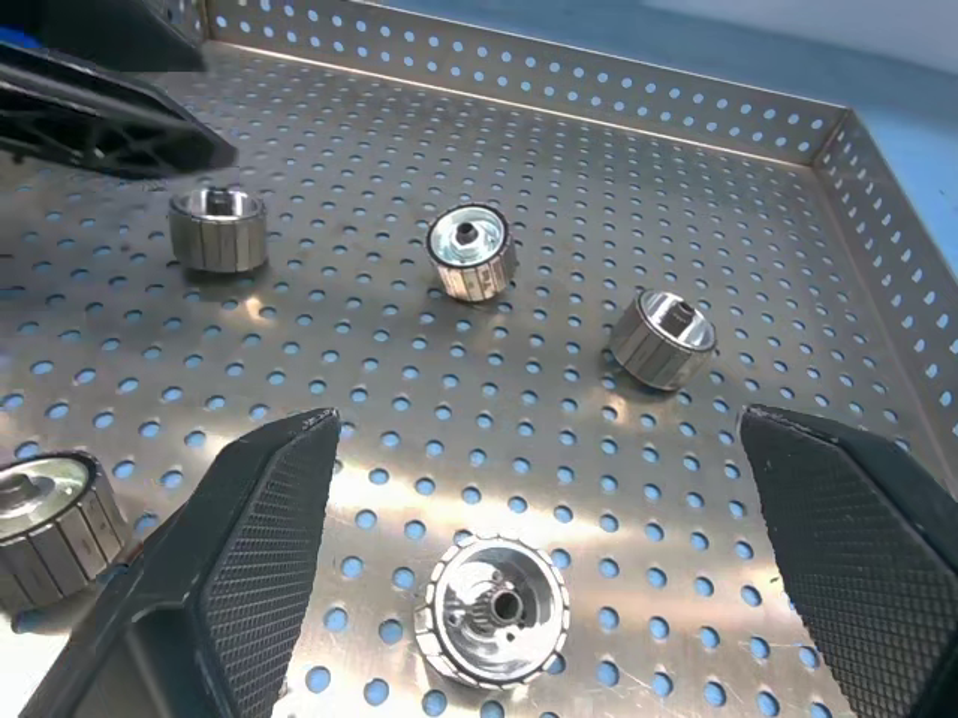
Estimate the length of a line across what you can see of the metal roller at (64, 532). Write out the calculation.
Physical size ≈ 3.6 cm
Opposite edges: (64, 453), (64, 597)
Size in pixels = 597 − 453 = 144 px
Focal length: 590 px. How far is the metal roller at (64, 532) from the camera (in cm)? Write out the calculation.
Depth = focal length × physical size ÷ size in pixels = 590 × 3.6 ÷ 144 = 14.8 cm
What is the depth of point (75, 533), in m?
0.142
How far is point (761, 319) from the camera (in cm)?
28.1
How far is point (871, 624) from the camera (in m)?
0.068
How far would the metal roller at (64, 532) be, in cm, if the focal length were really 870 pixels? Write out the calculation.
Depth = focal length × physical size ÷ size in pixels = 870 × 3.6 ÷ 144 = 21.8 cm
